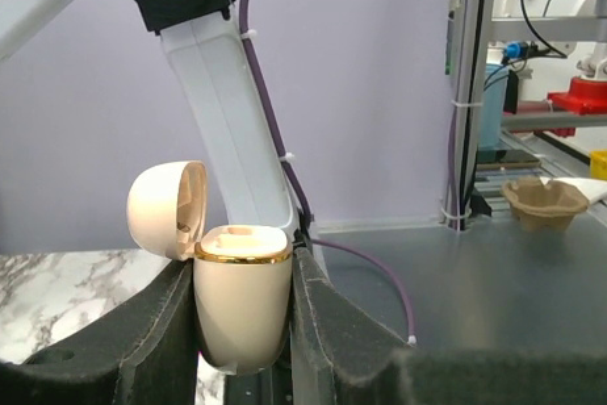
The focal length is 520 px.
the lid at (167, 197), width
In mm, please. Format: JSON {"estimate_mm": 21}
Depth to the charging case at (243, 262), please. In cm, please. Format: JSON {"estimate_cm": 12.0}
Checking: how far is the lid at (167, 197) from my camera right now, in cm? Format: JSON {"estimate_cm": 12.6}
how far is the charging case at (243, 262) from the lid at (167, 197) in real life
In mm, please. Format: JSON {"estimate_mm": 25}
